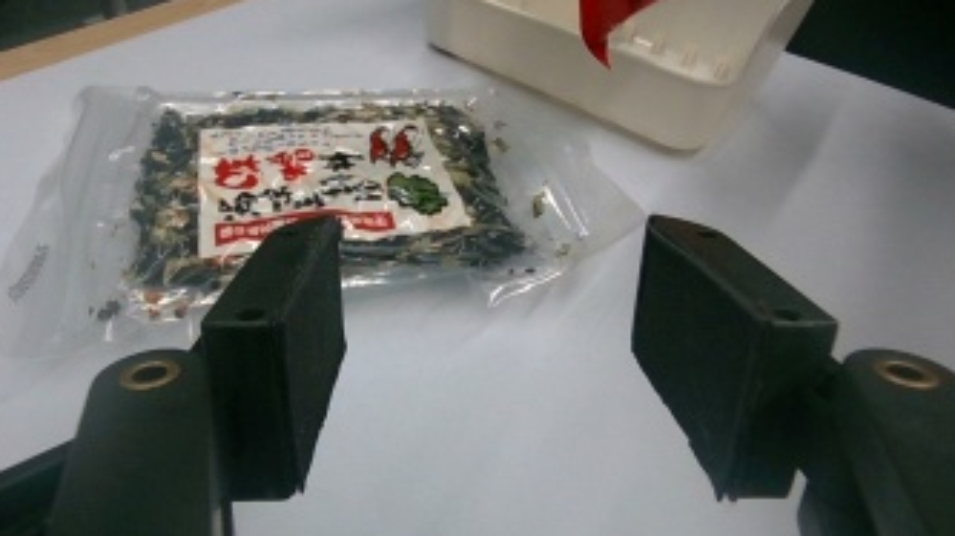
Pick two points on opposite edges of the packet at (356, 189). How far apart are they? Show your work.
Real size: about 28.8 cm
Edges: (23, 224), (590, 165)
Apparent size = sqrt((590 - 23)^2 + (224 - 165)^2) = 570 px
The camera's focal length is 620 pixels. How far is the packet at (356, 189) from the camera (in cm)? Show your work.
Depth = focal length * real size / apparent size = 620 * 28.8 / 570 = 31.3 cm
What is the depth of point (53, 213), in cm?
27.5
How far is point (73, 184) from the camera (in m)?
0.283
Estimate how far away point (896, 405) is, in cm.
6.7
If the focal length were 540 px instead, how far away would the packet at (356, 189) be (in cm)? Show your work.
Depth = focal length * real size / apparent size = 540 * 28.8 / 570 = 27.3 cm
